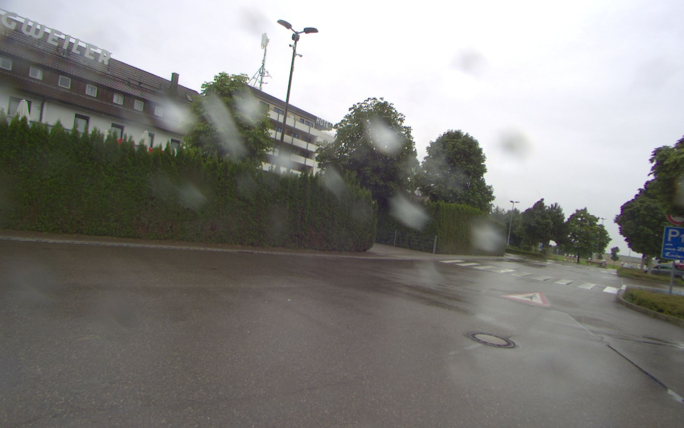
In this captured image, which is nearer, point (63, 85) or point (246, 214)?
point (246, 214)

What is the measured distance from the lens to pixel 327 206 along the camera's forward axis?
15.7 meters

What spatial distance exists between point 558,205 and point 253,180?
49.7m

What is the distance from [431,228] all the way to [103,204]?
52.3 ft

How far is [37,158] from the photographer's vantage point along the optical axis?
1018 centimetres

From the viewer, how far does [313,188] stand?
1536 cm

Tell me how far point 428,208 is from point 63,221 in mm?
17075

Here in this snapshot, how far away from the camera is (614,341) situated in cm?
707

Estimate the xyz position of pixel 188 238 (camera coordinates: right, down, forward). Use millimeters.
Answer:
(-5050, 789, 12688)

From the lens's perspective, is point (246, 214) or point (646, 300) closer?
point (646, 300)

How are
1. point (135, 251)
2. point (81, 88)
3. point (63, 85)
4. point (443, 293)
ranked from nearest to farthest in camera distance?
1. point (443, 293)
2. point (135, 251)
3. point (81, 88)
4. point (63, 85)

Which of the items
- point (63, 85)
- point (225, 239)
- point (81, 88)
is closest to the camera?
point (225, 239)

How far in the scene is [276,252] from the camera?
44.5 feet

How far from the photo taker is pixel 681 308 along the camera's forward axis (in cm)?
938

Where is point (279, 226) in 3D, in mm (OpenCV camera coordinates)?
(-2334, 476, 14442)

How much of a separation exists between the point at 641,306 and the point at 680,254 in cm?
192

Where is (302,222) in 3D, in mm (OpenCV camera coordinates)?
(-1564, 332, 15068)

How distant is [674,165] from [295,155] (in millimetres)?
63878

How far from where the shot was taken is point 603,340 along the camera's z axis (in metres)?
6.58

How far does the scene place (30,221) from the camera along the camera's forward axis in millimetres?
10381

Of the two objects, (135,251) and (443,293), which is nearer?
(443,293)

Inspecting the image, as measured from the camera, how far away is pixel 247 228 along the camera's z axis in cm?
1371

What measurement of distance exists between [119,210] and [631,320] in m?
14.0
